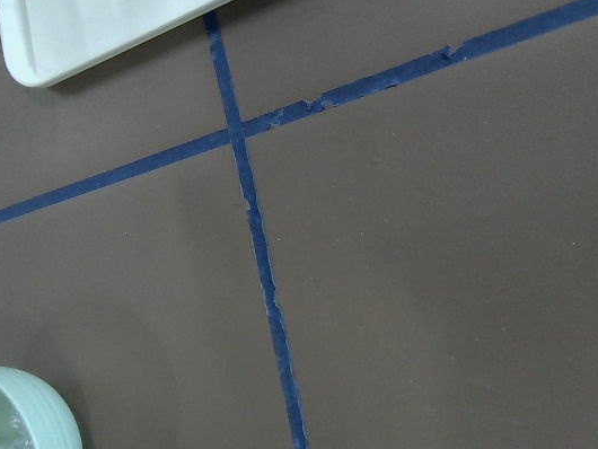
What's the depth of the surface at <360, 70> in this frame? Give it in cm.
Maybe 28.6 cm.
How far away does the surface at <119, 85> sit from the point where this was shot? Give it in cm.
I'd estimate 35.7 cm.
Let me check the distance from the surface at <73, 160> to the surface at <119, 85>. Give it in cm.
I'd say 6.5 cm.
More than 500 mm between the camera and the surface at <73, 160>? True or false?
False.
